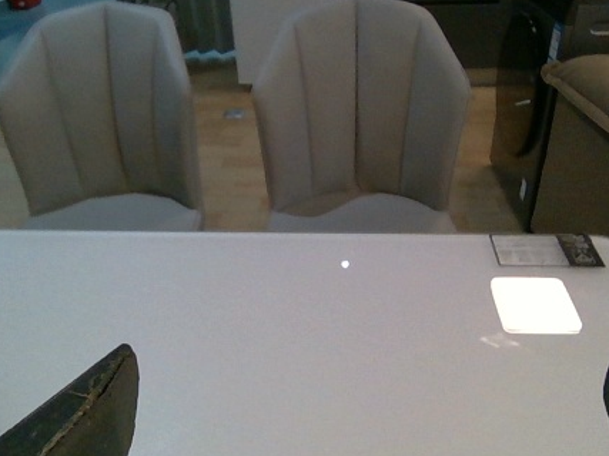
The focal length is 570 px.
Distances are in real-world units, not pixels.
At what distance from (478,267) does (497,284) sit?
40 millimetres

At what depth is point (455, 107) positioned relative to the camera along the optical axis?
113.2 centimetres

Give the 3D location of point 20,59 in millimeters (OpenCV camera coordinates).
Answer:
(-577, -344, 1177)

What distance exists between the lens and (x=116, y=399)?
0.295ft

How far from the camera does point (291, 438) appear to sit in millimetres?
518

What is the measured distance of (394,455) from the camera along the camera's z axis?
1.633 ft

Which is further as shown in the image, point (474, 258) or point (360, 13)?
point (360, 13)

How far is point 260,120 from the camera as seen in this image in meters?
1.177

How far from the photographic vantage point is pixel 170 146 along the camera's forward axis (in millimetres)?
1261

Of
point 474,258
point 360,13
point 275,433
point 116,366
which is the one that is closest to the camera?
point 116,366

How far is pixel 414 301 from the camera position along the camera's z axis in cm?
68.3

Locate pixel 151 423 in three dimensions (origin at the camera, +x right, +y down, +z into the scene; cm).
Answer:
(-14.4, 18.6, 53.6)

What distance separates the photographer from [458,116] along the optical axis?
1.139m

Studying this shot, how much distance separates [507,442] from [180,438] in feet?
0.982

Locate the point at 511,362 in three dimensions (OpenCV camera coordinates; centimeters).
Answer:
(22.0, 14.4, 59.2)

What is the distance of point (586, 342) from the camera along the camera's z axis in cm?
61.4

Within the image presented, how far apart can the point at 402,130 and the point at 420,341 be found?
713mm

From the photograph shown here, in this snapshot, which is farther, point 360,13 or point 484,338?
point 360,13

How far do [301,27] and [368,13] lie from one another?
0.140m

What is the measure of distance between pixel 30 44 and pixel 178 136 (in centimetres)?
34.4

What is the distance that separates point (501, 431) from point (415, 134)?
2.659ft

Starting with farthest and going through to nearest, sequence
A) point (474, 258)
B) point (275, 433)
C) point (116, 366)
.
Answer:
point (474, 258), point (275, 433), point (116, 366)

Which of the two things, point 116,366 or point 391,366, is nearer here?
point 116,366
